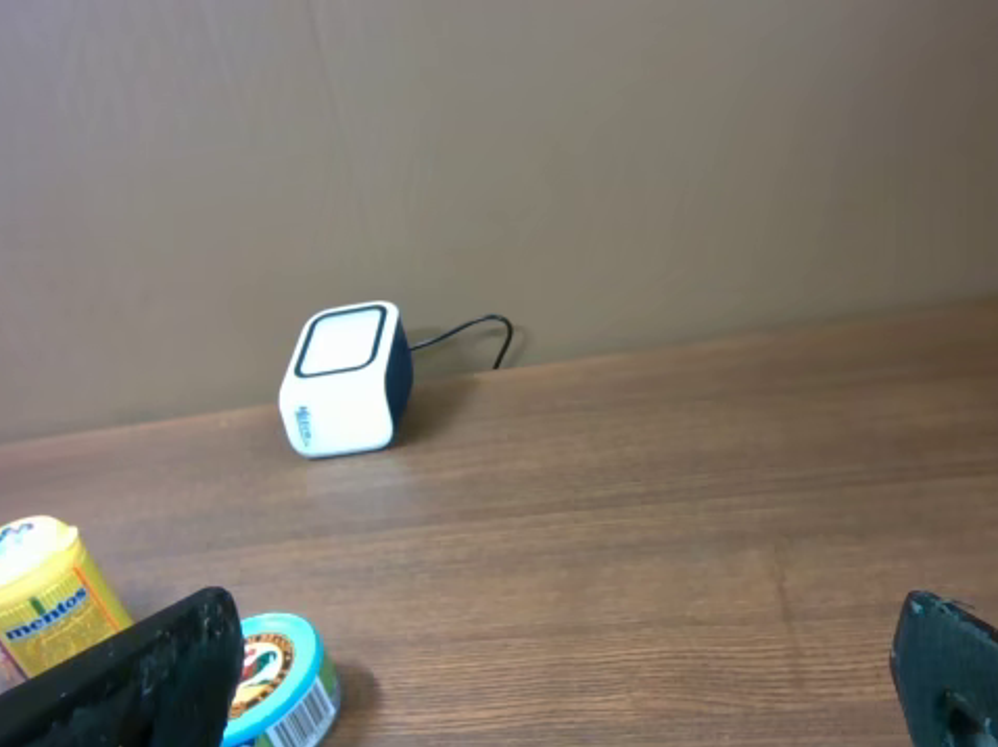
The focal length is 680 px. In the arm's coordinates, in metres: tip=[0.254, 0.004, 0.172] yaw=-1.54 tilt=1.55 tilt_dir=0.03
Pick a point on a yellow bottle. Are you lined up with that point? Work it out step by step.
Yellow bottle: pixel (34, 601)
Where the gripper would land if lowered vertically: below the picture
Offset right in the picture ≈ -0.278 m
Offset up in the picture ≈ 0.168 m
Picture right, in the arm's axes = (cos(yaw), sin(yaw)) = (cos(-1.54), sin(-1.54)) = (0.031, -1.000)
Picture up, in the arm's axes = (-sin(yaw), cos(yaw)) = (1.000, 0.031)
Move = offset right · picture right + offset up · picture up = -0.278 · (0.031, -1.000) + 0.168 · (1.000, 0.031) = (0.159, 0.283) m
New position = tip + move = (0.254, 0.004) + (0.159, 0.283) = (0.413, 0.287) m
Length of the move = √(0.159² + 0.283²) = 0.325 m
Lined up (within 0.02 m)? 0.325 ≥ 0.02, so no
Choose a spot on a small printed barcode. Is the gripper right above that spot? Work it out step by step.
Small printed barcode: pixel (307, 718)
Where the gripper would land if lowered vertically: below the picture
Offset right in the picture ≈ -0.146 m
Offset up in the picture ≈ 0.130 m
Picture right, in the arm's axes = (cos(yaw), sin(yaw)) = (cos(-1.54), sin(-1.54)) = (0.031, -1.000)
Picture up, in the arm's axes = (-sin(yaw), cos(yaw)) = (1.000, 0.031)
Move = offset right · picture right + offset up · picture up = -0.146 · (0.031, -1.000) + 0.130 · (1.000, 0.031) = (0.125, 0.150) m
New position = tip + move = (0.254, 0.004) + (0.125, 0.150) = (0.379, 0.154) m
Length of the move = √(0.125² + 0.150²) = 0.195 m
Lined up (within 0.02 m)? 0.195 ≥ 0.02, so no
